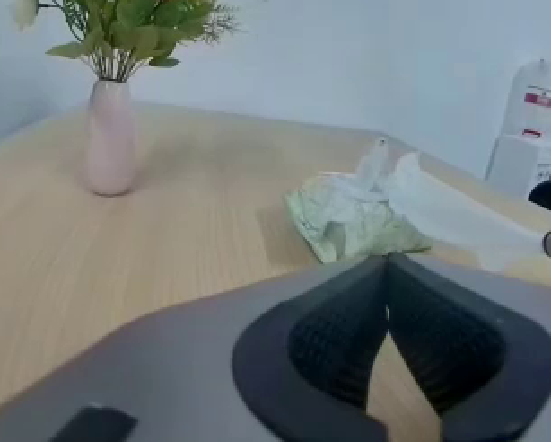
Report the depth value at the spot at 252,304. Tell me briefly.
About 9.1 centimeters from the camera.
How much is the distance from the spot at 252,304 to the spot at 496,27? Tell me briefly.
Roughly 157.2 centimeters.
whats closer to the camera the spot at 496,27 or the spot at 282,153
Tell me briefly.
The spot at 282,153 is closer to the camera.
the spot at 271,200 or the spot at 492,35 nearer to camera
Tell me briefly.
The spot at 271,200 is closest.
